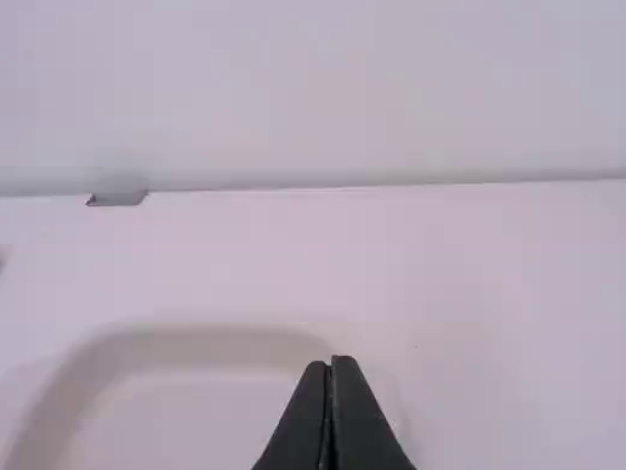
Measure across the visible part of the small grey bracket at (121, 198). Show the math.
Real span: about 7.0 cm
Opposite edges: (87, 201), (144, 197)
Span in pixels = sqrt((144 - 87)^2 + (201 - 197)^2) = 57 px
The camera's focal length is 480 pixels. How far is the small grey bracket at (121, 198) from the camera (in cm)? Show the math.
Depth = focal length * real span / span in pixels = 480 * 7.0 / 57 = 58.9 cm
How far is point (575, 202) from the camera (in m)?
0.544
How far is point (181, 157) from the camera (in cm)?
57.7
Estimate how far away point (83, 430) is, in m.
0.296
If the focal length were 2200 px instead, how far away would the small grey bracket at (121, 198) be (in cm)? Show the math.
Depth = focal length * real span / span in pixels = 2200 * 7.0 / 57 = 270.2 cm
